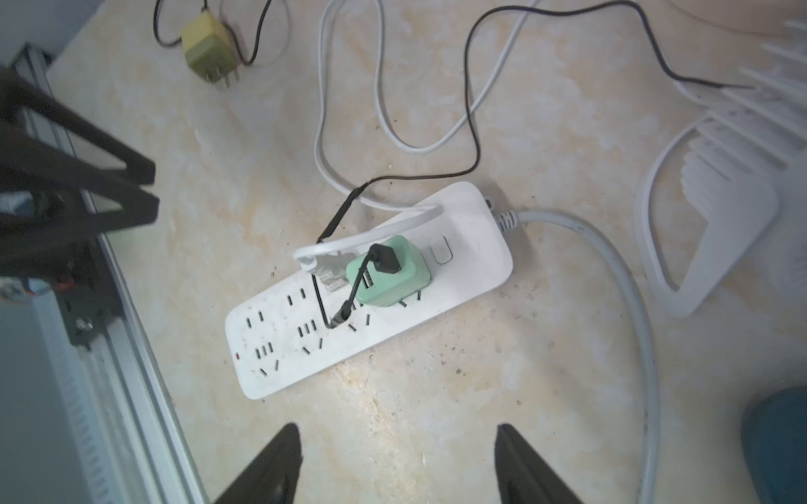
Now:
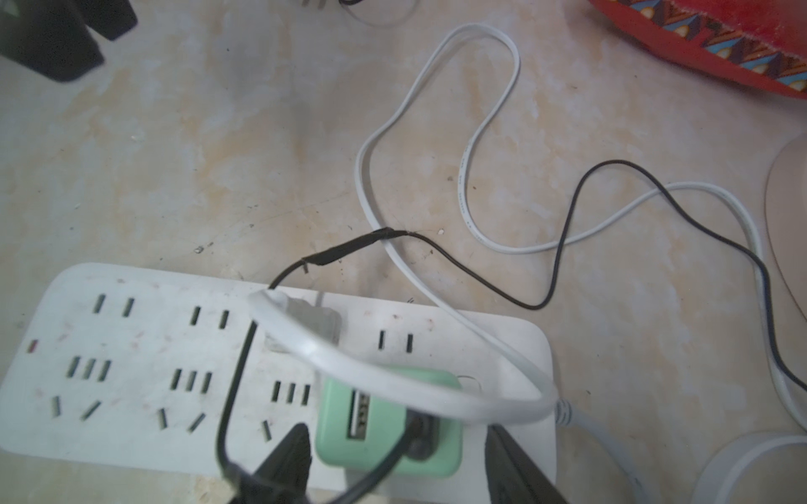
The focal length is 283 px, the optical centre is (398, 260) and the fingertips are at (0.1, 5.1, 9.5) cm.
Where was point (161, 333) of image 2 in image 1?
[281, 317]
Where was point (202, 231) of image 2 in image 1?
[267, 264]
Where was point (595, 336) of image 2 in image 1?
[523, 157]
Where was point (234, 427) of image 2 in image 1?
[337, 334]
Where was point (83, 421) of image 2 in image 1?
[277, 371]
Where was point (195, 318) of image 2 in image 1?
[290, 301]
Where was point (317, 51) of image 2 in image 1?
[254, 110]
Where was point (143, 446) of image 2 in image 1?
[306, 365]
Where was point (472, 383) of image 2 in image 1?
[440, 238]
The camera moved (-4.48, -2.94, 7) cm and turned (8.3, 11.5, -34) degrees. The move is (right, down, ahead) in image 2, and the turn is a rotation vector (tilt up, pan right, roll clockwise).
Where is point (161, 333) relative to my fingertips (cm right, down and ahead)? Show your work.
Match in image 1: (281, 317)
Lens distortion: small
With the camera's turn undone = (281, 317) rotated by (-8.3, -11.5, 34) degrees = (180, 263)
Parallax in y = 263 - 333 = -70 px
Pixels from centre = 263 - 260 = 3 px
Depth = (focal length * move down - pixels from centre * move ahead) / parallax = (283 * (-2.94) - 3 * 7) / (-70) = (-832.02 - 21) / (-70) = -853.02 / (-70) = 12.2 cm
Right of the camera ≈ -10.3 cm
Down from the camera ≈ 2.9 cm
Offset = (right, down, depth) - fingertips = (-10.3, 2.9, 12.2) - (0.1, 5.1, 9.5) = (-10.4, -2.2, 2.7) cm
Would the fingertips close on that exact spot? no
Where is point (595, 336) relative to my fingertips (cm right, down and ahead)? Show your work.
Match in image 1: (523, 157)
Lens distortion: small
With the camera's turn undone = (523, 157) rotated by (-8.3, -11.5, 34) degrees = (481, 268)
Parallax in x = 481 - 595 = -114 px
Pixels from centre = 481 - 398 = 83 px
Depth = (focal length * move right - pixels from centre * move ahead) / parallax = (283 * (-4.48) - 83 * 7) / (-114) = (-1267.84 - 581) / (-114) = -1848.84 / (-114) = 16.2 cm
Right of the camera ≈ 11.3 cm
Down from the camera ≈ 4.1 cm
Offset = (right, down, depth) - fingertips = (11.3, 4.1, 16.2) - (0.1, 5.1, 9.5) = (11.2, -1.0, 6.7) cm
Would the fingertips close on that exact spot? no
